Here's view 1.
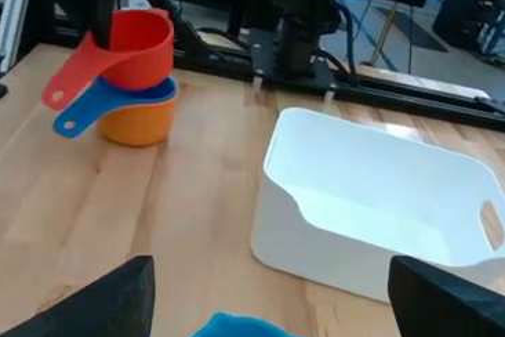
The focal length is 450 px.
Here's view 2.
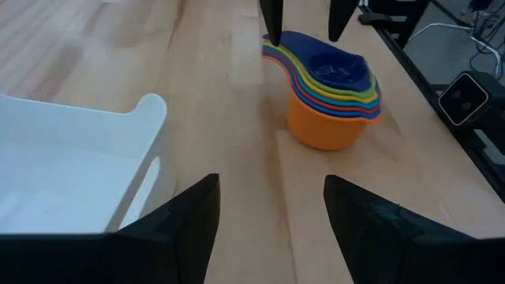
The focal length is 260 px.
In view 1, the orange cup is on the left.
